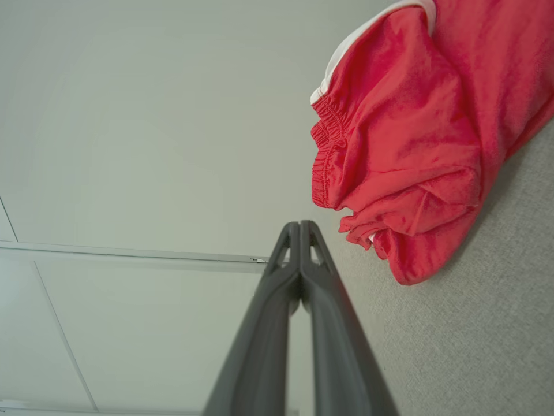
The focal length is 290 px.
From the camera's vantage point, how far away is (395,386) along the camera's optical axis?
212 mm

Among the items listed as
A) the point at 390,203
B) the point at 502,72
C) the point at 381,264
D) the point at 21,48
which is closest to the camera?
the point at 502,72

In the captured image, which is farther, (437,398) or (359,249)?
(359,249)

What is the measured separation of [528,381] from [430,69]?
155 mm

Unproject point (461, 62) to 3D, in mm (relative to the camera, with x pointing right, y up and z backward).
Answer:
(88, 70, -129)

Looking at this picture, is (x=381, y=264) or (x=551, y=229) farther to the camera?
(x=381, y=264)

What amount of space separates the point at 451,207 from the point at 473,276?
0.127 ft

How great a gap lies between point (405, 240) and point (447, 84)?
9.1cm

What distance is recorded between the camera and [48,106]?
464mm

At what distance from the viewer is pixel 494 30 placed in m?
0.110

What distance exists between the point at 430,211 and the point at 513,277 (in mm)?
48

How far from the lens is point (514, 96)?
111 mm

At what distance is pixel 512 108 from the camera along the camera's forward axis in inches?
4.51

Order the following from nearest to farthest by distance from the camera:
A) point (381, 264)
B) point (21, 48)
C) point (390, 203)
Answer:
point (390, 203)
point (381, 264)
point (21, 48)

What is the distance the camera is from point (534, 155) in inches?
4.47

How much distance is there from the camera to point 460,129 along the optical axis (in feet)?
0.424

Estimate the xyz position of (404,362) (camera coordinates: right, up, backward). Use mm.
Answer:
(93, -113, -201)

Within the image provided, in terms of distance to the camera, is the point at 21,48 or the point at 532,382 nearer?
the point at 532,382

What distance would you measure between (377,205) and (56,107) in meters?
0.535

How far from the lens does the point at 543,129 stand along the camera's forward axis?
110 mm

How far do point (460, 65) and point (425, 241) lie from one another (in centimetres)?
9.5

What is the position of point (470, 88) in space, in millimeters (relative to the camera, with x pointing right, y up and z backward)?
(91, 56, -127)

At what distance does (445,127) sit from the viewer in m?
0.133
